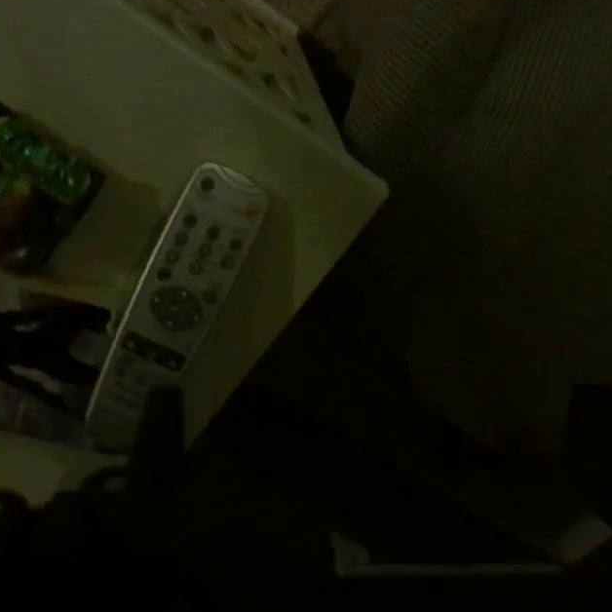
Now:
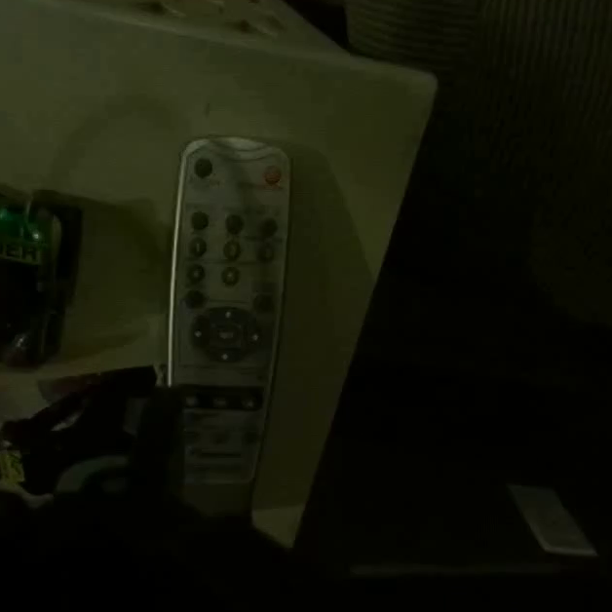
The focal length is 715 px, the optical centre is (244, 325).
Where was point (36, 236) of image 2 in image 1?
[70, 182]
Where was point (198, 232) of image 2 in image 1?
[185, 227]
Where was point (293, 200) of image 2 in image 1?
[260, 231]
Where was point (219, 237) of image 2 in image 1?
[199, 237]
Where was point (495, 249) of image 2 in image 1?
[389, 325]
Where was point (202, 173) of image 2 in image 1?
[205, 187]
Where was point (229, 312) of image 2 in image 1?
[184, 292]
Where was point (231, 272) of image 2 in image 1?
[197, 265]
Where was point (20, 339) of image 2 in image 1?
[22, 251]
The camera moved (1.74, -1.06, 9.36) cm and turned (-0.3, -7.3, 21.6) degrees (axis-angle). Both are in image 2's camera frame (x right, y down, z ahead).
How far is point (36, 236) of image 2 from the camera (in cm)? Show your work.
Same point in image 1: (70, 182)
Lens distortion: small
Corrected for the turn = (70, 182) rotated by (0.3, 7.3, -21.6) degrees = (122, 238)
Shift in x = 122 - 36 = 86 px
Pixels from centre = 122 - 244 = -122 px
Depth = (focal length * move right - pixels from centre * move ahead) / shift = (715 * 1.74 - (-122) * 9.36) / 86 = (1244.1 - (-1141.92)) / 86 = 2386.02 / 86 = 27.7 cm
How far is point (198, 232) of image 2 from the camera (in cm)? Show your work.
Same point in image 1: (185, 227)
Lens distortion: small
Corrected for the turn = (185, 227) rotated by (0.3, 7.3, -21.6) degrees = (242, 235)
Shift in x = 242 - 198 = 44 px
Pixels from centre = 242 - 244 = -2 px
Depth = (focal length * move right - pixels from centre * move ahead) / shift = (715 * 1.74 - (-2) * 9.36) / 44 = (1244.1 - (-18.72)) / 44 = 1262.82 / 44 = 28.7 cm
